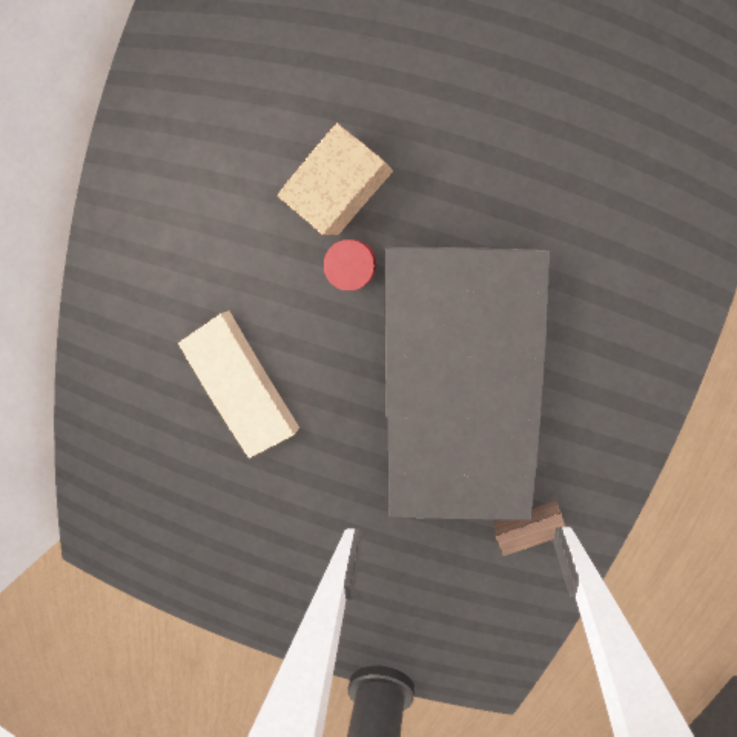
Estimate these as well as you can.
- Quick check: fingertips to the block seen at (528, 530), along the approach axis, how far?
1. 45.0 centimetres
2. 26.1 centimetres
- 2
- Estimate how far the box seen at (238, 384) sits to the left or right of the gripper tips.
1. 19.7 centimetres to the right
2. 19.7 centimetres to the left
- 2
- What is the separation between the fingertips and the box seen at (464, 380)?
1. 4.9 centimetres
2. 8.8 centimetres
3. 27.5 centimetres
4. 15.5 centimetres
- 3
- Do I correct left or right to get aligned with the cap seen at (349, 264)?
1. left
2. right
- 1
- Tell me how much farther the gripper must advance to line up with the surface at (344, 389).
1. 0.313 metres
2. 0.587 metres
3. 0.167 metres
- 1
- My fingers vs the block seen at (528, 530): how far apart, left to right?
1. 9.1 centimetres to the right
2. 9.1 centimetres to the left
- 1
